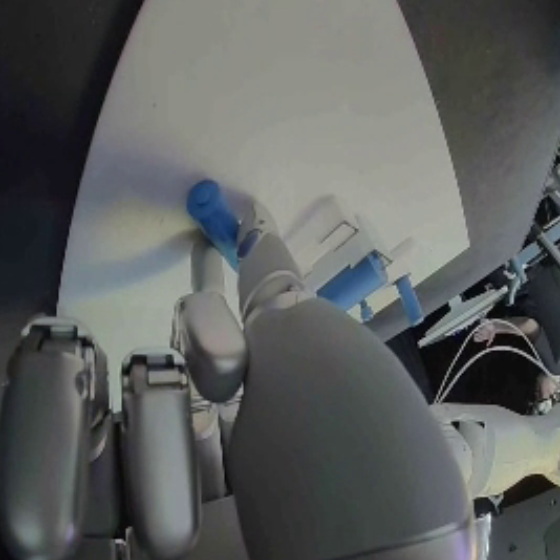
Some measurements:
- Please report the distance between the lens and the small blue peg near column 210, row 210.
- The small blue peg near column 210, row 210 sits about 109 mm away.
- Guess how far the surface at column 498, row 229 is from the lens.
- That's 336 mm.
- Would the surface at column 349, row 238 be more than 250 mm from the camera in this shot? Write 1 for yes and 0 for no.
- 0
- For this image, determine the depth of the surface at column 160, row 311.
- Somewhere near 165 mm.
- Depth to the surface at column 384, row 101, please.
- The depth is 110 mm.
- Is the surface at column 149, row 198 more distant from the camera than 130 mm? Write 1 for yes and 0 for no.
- 0
